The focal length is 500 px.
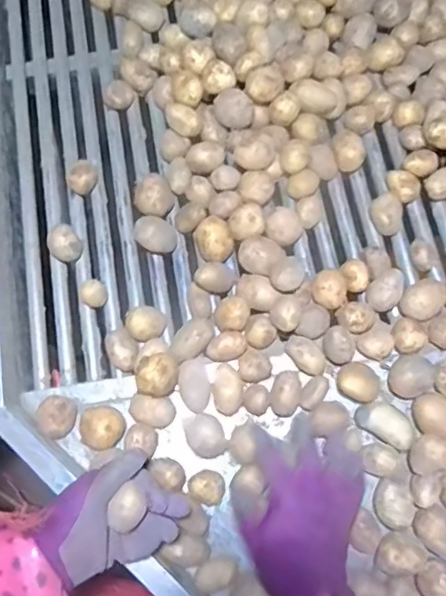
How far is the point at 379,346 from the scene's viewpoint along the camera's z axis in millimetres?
581

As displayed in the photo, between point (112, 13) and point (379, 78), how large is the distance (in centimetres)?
40.2

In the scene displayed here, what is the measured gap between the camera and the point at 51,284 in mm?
644

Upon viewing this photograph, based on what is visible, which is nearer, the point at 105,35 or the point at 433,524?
the point at 433,524

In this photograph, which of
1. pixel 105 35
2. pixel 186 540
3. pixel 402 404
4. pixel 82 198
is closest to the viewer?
pixel 186 540

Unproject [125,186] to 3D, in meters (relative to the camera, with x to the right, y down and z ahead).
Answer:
(-0.132, -0.150, 0.673)

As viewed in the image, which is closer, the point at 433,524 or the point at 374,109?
the point at 433,524

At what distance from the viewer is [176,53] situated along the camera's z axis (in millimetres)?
674

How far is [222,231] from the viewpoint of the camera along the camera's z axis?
61.4 cm

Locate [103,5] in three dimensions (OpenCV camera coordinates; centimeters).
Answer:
(-17.8, -43.6, 73.4)

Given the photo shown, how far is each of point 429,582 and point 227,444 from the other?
0.803ft

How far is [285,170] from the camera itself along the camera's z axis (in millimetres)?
644

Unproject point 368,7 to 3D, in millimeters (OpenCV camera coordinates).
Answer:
(203, -406, 706)

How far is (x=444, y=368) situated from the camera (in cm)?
57.9

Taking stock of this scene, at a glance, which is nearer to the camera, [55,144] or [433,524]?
[433,524]

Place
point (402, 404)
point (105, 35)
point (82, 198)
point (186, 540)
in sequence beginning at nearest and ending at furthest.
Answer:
point (186, 540) < point (402, 404) < point (82, 198) < point (105, 35)

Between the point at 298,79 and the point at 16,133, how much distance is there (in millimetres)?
394

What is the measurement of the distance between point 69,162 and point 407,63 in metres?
0.484

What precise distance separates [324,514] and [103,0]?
0.744 meters

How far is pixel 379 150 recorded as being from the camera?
0.689 metres

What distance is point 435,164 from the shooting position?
660 mm

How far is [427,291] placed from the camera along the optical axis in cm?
60.7

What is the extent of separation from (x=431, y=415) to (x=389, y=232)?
0.222m
